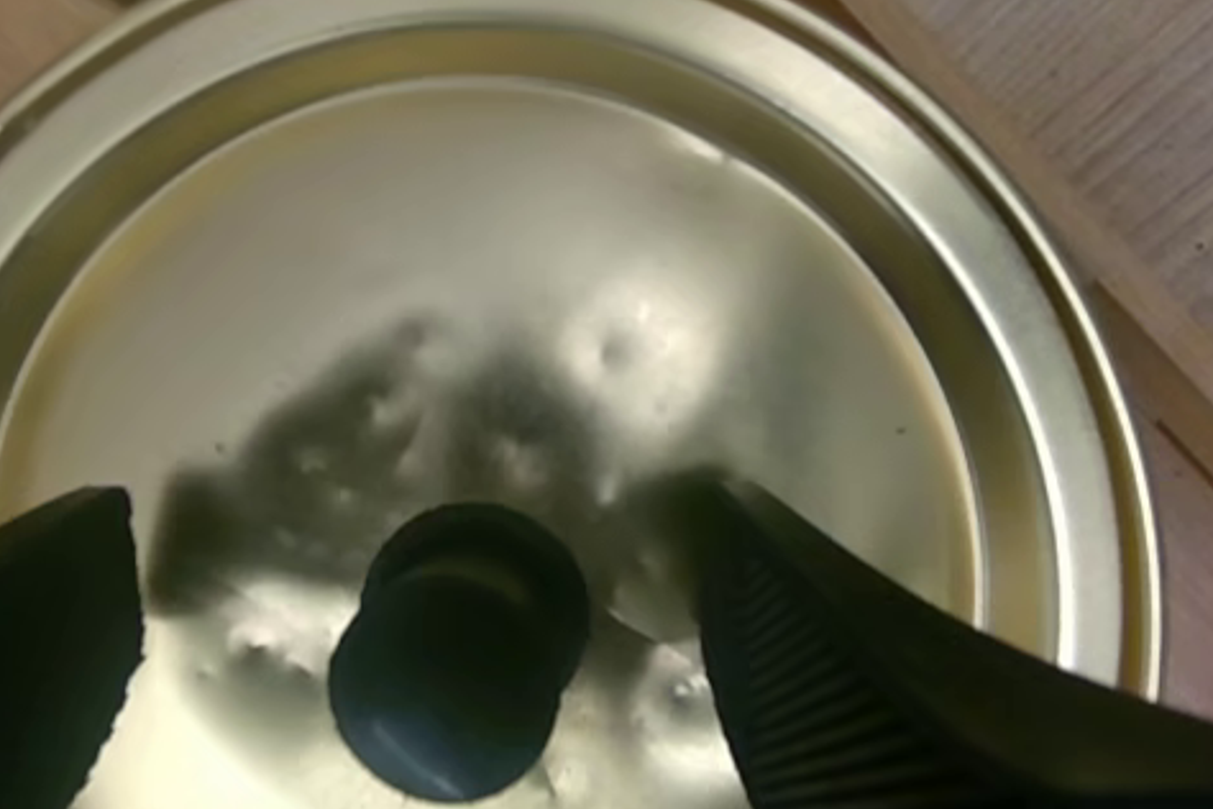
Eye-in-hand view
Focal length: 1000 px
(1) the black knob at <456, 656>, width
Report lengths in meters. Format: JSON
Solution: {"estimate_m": 0.023}
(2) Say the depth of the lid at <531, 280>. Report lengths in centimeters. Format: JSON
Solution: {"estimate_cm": 12.9}
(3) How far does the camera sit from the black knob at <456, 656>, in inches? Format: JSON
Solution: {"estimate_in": 3.9}
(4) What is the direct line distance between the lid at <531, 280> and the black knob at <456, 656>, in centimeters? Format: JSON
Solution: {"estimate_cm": 4.9}
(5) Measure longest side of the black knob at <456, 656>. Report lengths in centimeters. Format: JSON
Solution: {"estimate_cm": 3.3}
